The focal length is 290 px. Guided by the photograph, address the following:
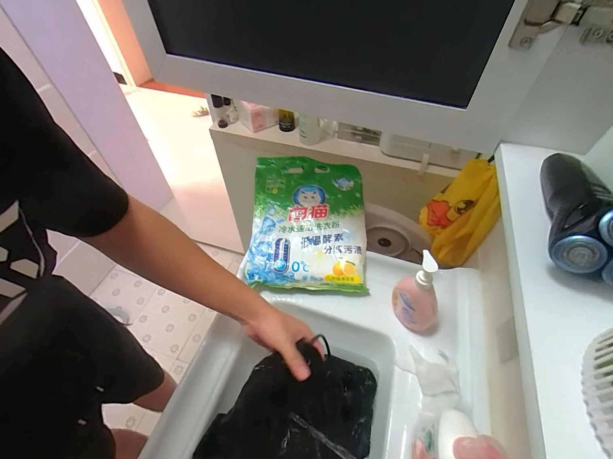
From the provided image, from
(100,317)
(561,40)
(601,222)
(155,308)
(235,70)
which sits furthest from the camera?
(155,308)

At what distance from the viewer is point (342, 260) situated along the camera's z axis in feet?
1.993

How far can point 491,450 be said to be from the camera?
1.006 feet

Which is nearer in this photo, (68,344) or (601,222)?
(601,222)

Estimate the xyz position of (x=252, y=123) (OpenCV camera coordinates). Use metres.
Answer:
(-0.170, -0.330, 0.896)

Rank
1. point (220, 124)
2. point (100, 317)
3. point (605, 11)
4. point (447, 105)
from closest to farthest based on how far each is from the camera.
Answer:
point (605, 11) < point (447, 105) < point (100, 317) < point (220, 124)

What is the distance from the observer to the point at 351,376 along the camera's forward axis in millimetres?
557

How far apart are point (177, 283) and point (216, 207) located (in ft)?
5.174

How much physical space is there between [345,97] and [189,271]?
1.102 ft

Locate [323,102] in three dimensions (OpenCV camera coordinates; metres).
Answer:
(0.025, -0.186, 0.419)

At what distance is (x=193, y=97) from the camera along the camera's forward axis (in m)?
2.293

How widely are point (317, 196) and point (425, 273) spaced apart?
301 millimetres

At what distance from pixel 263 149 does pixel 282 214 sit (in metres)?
0.334

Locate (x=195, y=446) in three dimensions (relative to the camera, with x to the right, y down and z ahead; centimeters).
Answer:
(-17.6, 34.5, 45.8)

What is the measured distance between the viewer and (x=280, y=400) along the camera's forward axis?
43.8cm

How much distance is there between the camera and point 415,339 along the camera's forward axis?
21.95 inches

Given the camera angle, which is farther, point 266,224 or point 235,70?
point 266,224

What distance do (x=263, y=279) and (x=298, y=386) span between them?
22.3 centimetres

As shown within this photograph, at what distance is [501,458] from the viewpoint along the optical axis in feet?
0.987

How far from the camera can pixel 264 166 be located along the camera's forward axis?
28.23 inches

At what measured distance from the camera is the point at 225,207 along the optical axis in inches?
76.20

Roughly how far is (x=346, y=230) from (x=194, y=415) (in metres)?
0.443

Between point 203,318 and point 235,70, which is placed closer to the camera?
point 235,70
